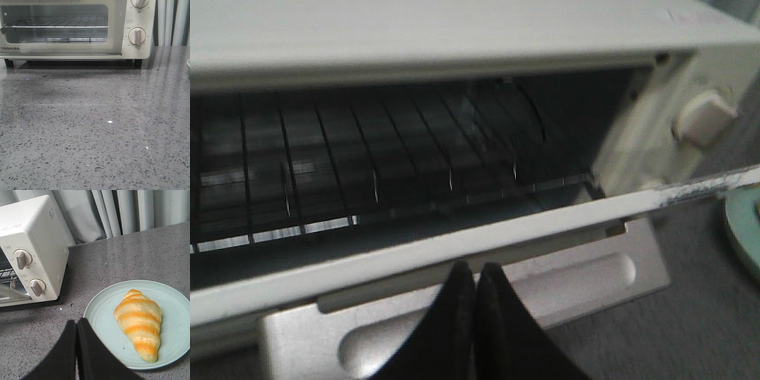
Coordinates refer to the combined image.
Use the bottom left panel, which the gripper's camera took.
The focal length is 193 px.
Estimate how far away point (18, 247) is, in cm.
37.5
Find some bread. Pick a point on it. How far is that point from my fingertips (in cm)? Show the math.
Where the fingertips would meet: at (79, 333), depth ≈ 11.7 cm
Bread: at (140, 322), depth ≈ 33.0 cm
Ahead = object depth - fingertip depth = 33.0 - 11.7 = 21.3 cm
Right of the fingertips ≈ 10.4 cm
Down from the fingertips ≈ 3.9 cm
Straight-line distance = sqrt(ahead^2 + right^2 + down^2) = sqrt(21.3^2 + 10.4^2 + 3.9^2) = 24.0 cm
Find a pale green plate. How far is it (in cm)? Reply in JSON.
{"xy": [179, 308], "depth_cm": 36.9}
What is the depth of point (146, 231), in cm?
64.4
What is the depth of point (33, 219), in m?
0.396
